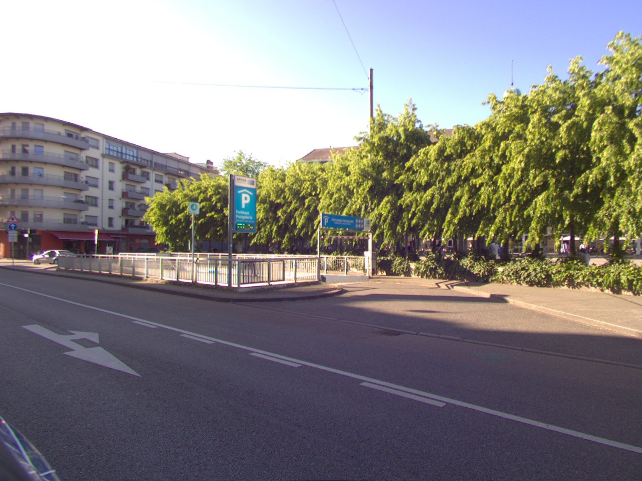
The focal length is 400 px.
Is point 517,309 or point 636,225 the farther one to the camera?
point 636,225

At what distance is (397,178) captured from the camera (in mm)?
19252

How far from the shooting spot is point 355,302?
11748mm

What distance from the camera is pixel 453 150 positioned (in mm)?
16072

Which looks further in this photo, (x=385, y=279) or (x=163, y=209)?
(x=163, y=209)

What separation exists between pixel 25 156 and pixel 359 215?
50054mm

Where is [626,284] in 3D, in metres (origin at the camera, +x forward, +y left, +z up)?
(11.65, -9.10, -1.27)

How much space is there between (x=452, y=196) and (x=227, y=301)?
10071 mm

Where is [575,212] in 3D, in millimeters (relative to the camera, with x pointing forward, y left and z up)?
(12338, -8009, 856)

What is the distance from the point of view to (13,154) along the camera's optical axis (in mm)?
53325

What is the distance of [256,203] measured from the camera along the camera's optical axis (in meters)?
15.0

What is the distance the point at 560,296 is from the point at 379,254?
11762 millimetres

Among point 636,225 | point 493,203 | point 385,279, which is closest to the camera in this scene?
point 636,225

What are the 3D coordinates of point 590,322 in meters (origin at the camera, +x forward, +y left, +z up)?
(8.25, -5.67, -1.67)

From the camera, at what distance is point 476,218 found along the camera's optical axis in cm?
1644

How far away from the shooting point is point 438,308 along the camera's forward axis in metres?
10.6

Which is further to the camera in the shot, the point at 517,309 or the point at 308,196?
the point at 308,196

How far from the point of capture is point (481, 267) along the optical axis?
15913mm

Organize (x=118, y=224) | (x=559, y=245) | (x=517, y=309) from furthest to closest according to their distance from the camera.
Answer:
(x=118, y=224), (x=559, y=245), (x=517, y=309)

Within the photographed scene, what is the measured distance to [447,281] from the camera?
17.5 metres

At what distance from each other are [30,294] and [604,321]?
16.7 metres

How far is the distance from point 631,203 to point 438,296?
589 centimetres

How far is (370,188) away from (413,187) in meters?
2.39
